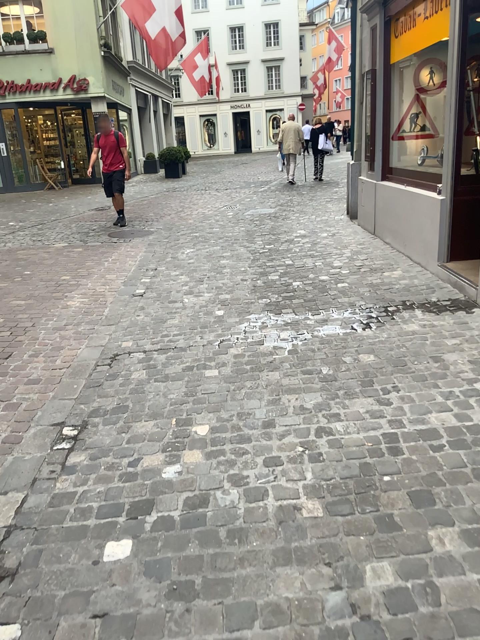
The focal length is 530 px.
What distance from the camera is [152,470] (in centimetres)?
230

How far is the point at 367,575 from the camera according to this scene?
165cm

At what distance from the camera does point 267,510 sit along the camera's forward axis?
1984mm

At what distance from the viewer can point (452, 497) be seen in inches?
76.9

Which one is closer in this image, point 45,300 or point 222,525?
point 222,525

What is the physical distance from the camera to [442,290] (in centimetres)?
425

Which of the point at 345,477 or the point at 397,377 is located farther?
the point at 397,377

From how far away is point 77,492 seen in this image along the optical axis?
7.22 feet

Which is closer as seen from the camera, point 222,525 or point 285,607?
point 285,607

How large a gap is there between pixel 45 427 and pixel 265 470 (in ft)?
4.02

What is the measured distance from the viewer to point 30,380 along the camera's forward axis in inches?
128

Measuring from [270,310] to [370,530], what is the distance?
245 centimetres

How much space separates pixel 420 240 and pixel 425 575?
3712 mm

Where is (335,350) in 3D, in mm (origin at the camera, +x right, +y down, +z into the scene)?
(598, 230, 3303)

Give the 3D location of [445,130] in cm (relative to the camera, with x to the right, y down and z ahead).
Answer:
(166, -147, 427)

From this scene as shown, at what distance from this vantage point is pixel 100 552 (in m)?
1.86

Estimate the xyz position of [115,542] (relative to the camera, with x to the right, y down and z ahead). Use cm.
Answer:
(-44, 82, 190)

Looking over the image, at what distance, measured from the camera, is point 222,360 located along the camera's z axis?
3.34m

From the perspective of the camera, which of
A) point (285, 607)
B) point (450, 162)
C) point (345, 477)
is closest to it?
point (285, 607)

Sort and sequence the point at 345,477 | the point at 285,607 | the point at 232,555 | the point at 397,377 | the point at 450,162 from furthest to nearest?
the point at 450,162 → the point at 397,377 → the point at 345,477 → the point at 232,555 → the point at 285,607

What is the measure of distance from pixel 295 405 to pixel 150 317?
6.11 feet

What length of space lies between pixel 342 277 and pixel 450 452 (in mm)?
2756

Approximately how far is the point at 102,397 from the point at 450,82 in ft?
11.5
